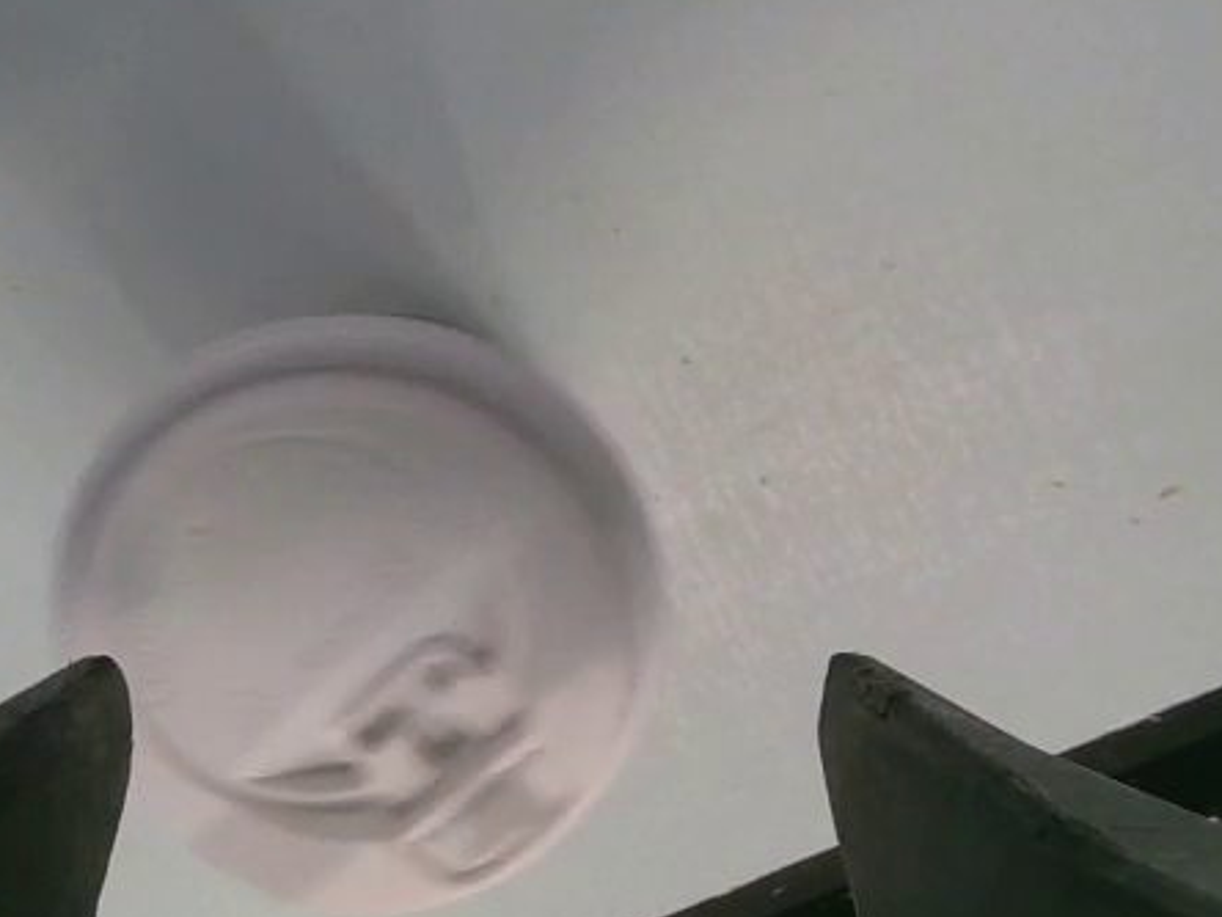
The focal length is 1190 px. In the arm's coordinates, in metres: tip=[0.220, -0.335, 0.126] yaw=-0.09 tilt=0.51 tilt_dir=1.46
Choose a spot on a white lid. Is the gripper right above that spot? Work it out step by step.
White lid: at (361, 557)
Going straight down, the gripper lands at: (472, 626)
Gap right in the image ≈ -0.015 m
Gap up in the image ≈ 0.011 m
Image right, in the arm's axes = (cos(yaw), sin(yaw)) = (cos(-0.09), sin(-0.09)) = (0.996, -0.090)
Image up, in the arm's axes = (-sin(yaw), cos(yaw)) = (0.090, 0.996)
Move = gap right * image right + gap up * image up = -0.015 * (0.996, -0.090) + 0.011 * (0.090, 0.996) = (-0.014, 0.012) m
Goal = tip + move = (0.220, -0.335) + (-0.014, 0.012) = (0.206, -0.323) m
Distance to move = sqrt((-0.014)^2 + 0.012^2) = 0.018 m
Lined up (within 0.02 m)? 0.018 < 0.02, so yes
